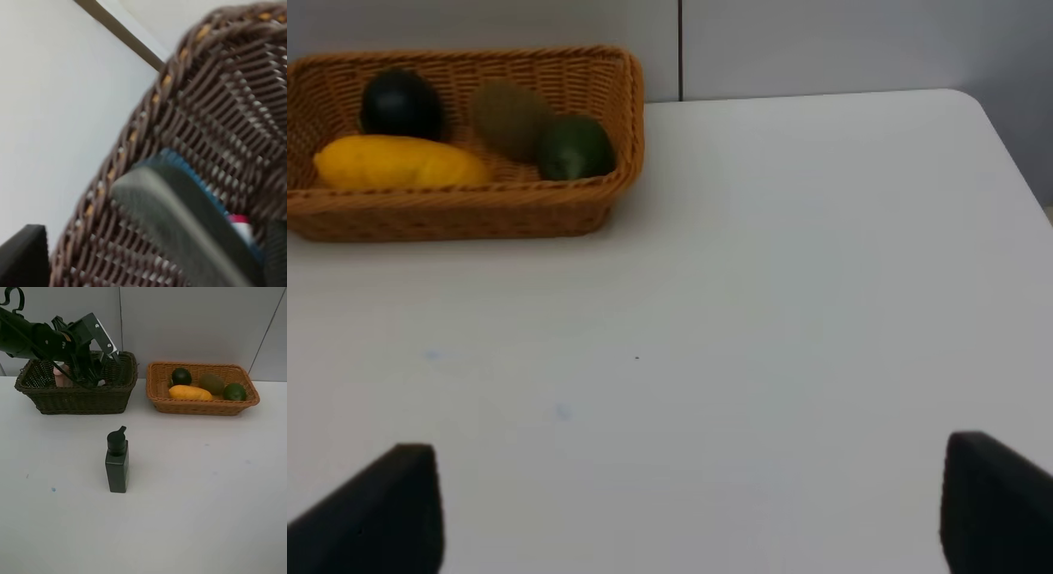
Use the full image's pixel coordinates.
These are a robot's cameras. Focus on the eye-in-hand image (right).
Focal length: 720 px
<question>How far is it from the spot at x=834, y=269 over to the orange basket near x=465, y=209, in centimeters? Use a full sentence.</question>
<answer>Taking depth into account, the spot at x=834, y=269 and the orange basket near x=465, y=209 are 24.8 cm apart.</answer>
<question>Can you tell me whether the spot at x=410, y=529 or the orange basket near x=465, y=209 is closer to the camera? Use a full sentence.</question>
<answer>From the camera's viewpoint, the closer of the spot at x=410, y=529 and the orange basket near x=465, y=209 is the spot at x=410, y=529.</answer>
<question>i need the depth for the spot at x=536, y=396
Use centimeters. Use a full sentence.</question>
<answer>The distance from the camera to the spot at x=536, y=396 is 42.0 cm.</answer>
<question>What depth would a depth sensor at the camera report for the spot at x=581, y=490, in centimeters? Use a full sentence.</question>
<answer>From the look of it, the spot at x=581, y=490 is 37.7 cm from the camera.</answer>
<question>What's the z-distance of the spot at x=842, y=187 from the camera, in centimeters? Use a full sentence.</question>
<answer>From the viewpoint of this photo, the spot at x=842, y=187 is 54.5 cm away.</answer>
